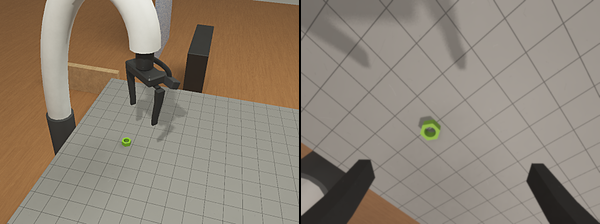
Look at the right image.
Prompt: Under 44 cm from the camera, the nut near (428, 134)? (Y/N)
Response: Y

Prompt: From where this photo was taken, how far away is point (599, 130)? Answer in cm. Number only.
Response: 21.9

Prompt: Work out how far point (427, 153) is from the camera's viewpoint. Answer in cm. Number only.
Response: 24.3

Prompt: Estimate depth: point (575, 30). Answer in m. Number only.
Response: 0.169

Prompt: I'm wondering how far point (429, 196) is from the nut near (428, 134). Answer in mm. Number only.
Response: 146

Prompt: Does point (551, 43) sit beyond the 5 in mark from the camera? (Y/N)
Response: Y

